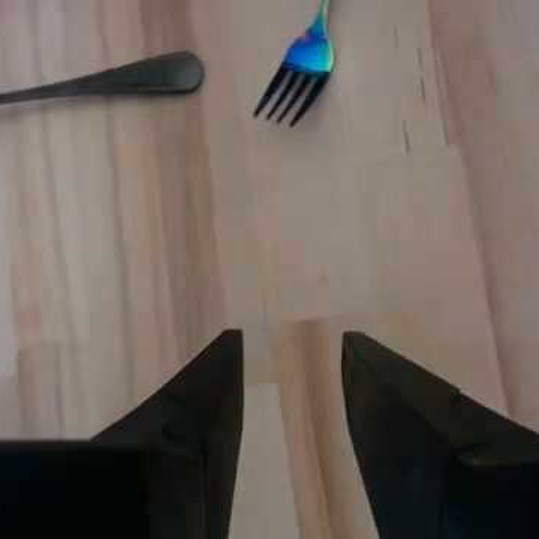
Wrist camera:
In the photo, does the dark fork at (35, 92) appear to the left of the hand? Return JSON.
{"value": true}
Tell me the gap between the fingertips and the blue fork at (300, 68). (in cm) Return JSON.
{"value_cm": 16.1}
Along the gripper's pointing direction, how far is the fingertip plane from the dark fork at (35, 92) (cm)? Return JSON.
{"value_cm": 18.0}
